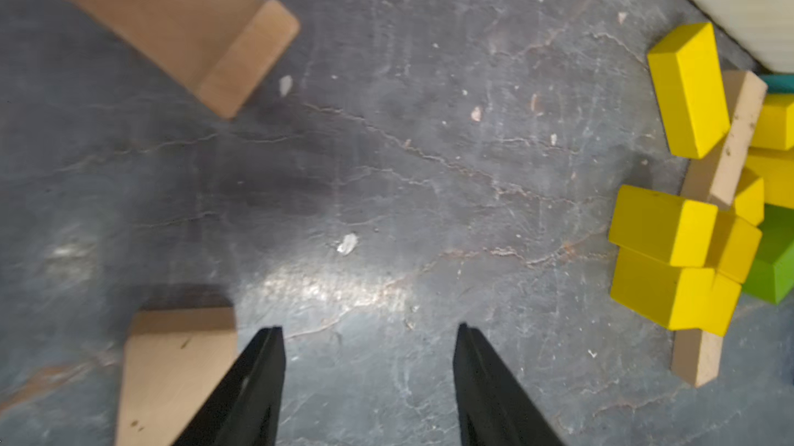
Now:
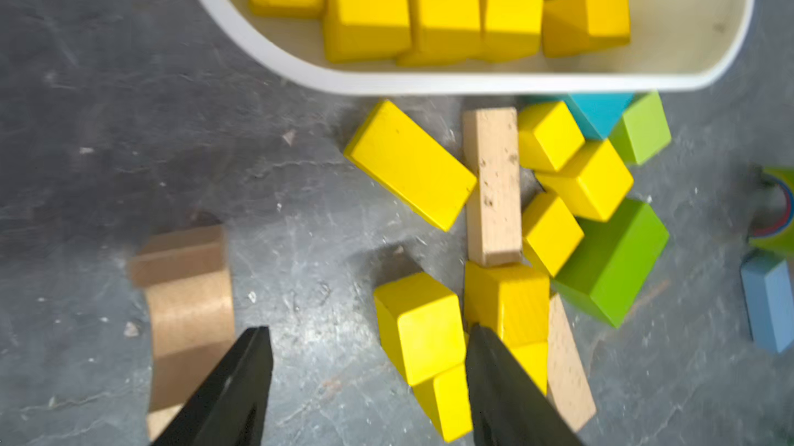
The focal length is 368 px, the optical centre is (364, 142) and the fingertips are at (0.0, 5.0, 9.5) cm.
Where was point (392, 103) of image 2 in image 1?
[710, 29]
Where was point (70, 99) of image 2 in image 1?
out of view
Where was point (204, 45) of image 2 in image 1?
out of view
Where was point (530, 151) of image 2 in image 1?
[767, 126]
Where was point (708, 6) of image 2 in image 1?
out of view
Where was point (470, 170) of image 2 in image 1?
[728, 118]
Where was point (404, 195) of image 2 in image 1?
[693, 112]
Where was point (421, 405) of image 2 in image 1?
[615, 302]
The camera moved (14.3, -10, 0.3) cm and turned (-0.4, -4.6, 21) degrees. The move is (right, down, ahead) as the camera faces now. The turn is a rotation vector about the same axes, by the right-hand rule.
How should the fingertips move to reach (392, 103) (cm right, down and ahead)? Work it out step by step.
In image 1: (710, 29)
Lens distortion: small
Corrected for the turn = (710, 29) rotated by (0.4, 4.6, -21) degrees = (699, -115)
Disparity in x = 699 - 392 = 307 px
Pixels from centre = 699 - 364 = 335 px
Depth = (focal length × move right - pixels from centre × move ahead) / disparity = (368 × 14.3 - 335 × 0.3) / 307 = (5262.4 - 100.5) / 307 = 5161.9 / 307 = 16.8 cm
Right of the camera = (x - centre x) × depth / focal length = (392 - 364) × 16.8 / 368 = 1.3 cm
Down from the camera = (y - centre y) × depth / focal length = (103 - 142) × 16.8 / 368 = -1.8 cm
Offset = (right, down, depth) - fingertips = (1.3, -1.8, 16.8) - (0.0, 5.0, 9.5) = (1.3, -6.8, 7.3) cm
If I closed now, would that point be between the fingertips? no
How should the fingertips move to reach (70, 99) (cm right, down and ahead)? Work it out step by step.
In image 1: out of view, so can't triangulate
Depth ≈ 13.8 cm
Right of the camera = (x - centre x) × depth / focal length = (70 - 364) × 13.8 / 368 = -11.0 cm
Down from the camera = (y - centre y) × depth / focal length = (99 - 142) × 13.8 / 368 = -1.6 cm
Offset = (right, down, depth) - fingertips = (-11.0, -1.6, 13.8) - (0.0, 5.0, 9.5) = (-11.0, -6.6, 4.3) cm
If I closed now, would that point be between the fingertips? no
